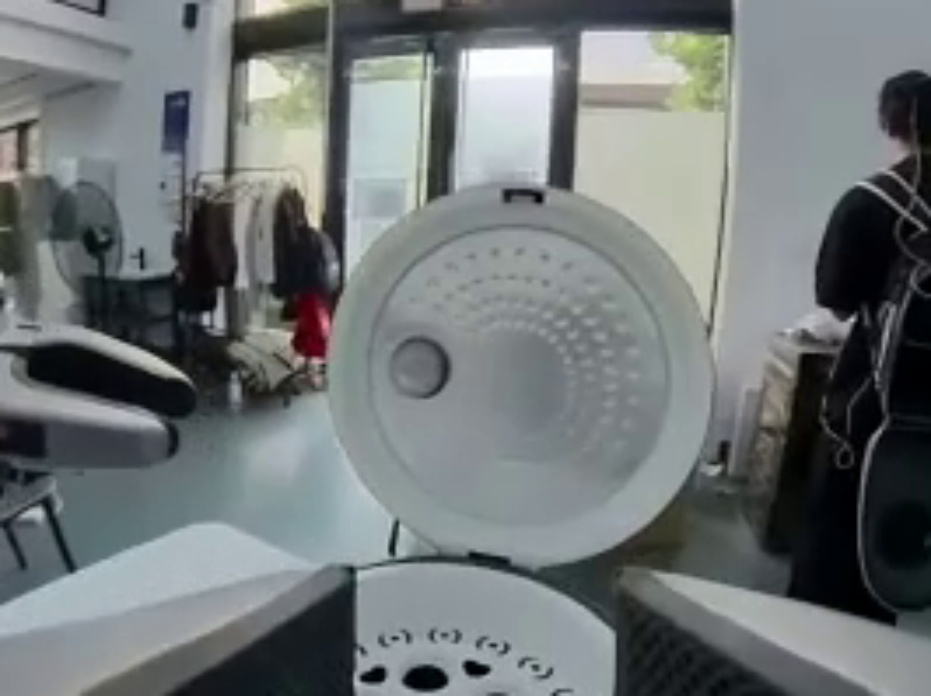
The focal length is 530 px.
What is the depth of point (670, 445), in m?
0.34
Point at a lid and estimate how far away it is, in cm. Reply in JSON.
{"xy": [519, 351], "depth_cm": 36.6}
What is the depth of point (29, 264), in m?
3.66
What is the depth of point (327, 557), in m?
1.85
